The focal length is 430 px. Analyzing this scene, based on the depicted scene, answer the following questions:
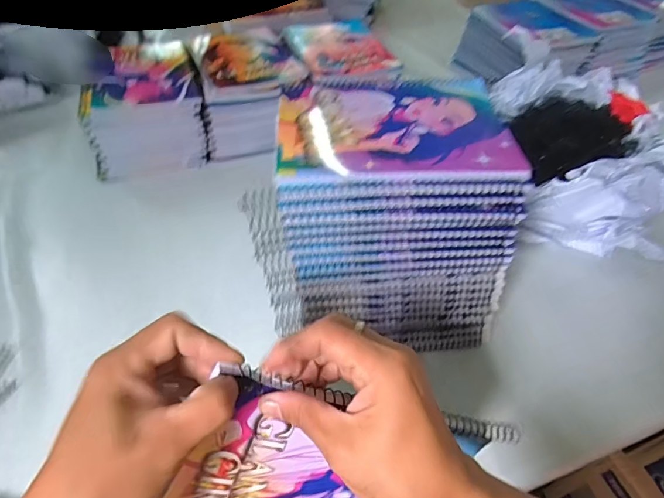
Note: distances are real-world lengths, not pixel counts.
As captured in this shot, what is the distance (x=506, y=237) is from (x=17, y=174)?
0.696 metres

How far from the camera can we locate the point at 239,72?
65.1 centimetres

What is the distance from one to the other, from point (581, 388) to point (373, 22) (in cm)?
99.2

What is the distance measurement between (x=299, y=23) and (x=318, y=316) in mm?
626

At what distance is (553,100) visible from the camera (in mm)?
652

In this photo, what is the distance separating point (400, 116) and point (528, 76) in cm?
41.0

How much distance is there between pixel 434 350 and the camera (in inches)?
18.35

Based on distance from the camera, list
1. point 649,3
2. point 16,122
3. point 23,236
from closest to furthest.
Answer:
point 23,236, point 16,122, point 649,3

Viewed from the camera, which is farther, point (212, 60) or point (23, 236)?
point (212, 60)

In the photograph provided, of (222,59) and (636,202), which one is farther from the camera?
(222,59)

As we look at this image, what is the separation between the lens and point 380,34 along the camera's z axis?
108.0 centimetres

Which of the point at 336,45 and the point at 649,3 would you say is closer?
the point at 336,45

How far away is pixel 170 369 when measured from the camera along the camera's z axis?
9.46 inches

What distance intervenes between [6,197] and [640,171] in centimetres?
84.0

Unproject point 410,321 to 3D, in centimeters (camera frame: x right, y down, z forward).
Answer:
(8.0, 7.4, 43.5)

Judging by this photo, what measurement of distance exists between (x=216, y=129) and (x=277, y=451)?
52.8cm

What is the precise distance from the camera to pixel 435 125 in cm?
37.1

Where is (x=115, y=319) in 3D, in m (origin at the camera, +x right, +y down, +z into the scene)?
(-0.253, 0.083, 0.498)

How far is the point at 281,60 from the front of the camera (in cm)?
69.4

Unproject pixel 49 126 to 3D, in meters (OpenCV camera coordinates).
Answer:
(-0.480, -0.207, 0.724)

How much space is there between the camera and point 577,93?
626 millimetres

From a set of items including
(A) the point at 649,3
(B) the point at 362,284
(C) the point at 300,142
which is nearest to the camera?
(C) the point at 300,142

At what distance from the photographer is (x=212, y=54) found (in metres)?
0.701
